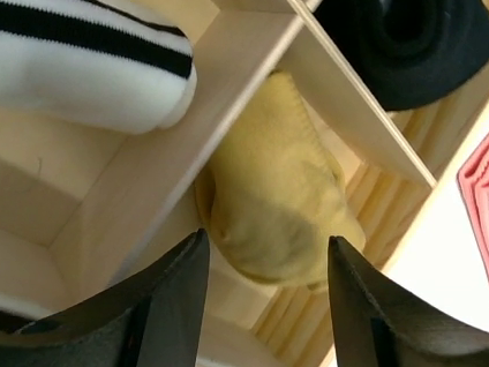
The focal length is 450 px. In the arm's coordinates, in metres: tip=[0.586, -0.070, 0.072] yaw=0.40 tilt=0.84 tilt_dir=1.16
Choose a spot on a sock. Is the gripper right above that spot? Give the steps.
Sock: pixel (270, 197)
Where the gripper would land: (234, 223)
Gap right in the picture ≈ 0.010 m
Gap up in the picture ≈ 0.011 m
Picture right, in the arm's axes = (cos(yaw), sin(yaw)) = (cos(0.40), sin(0.40)) = (0.921, 0.389)
Picture up, in the arm's axes = (-sin(yaw), cos(yaw)) = (-0.389, 0.921)
Move = gap right * picture right + gap up * picture up = 0.010 * (0.921, 0.389) + 0.011 * (-0.389, 0.921) = (0.005, 0.014) m
Target = tip + move = (0.586, -0.070) + (0.005, 0.014) = (0.591, -0.056) m
Length of the move = sqrt(0.005^2 + 0.014^2) = 0.015 m
Lined up (within 0.02 m)? 0.015 < 0.02, so yes
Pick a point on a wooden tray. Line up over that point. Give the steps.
Wooden tray: pixel (42, 210)
Where the gripper would land: (234, 223)
Gap right in the picture ≈ -0.057 m
Gap up in the picture ≈ 0.009 m
Picture right, in the arm's axes = (cos(yaw), sin(yaw)) = (cos(0.40), sin(0.40)) = (0.921, 0.389)
Picture up, in the arm's axes = (-sin(yaw), cos(yaw)) = (-0.389, 0.921)
Move = gap right * picture right + gap up * picture up = -0.057 * (0.921, 0.389) + 0.009 * (-0.389, 0.921) = (-0.056, -0.014) m
Target = tip + move = (0.586, -0.070) + (-0.056, -0.014) = (0.530, -0.084) m
Length of the move = sqrt((-0.056)^2 + (-0.014)^2) = 0.058 m
Already lined up (within 0.02 m)? 0.058 >= 0.02, so no
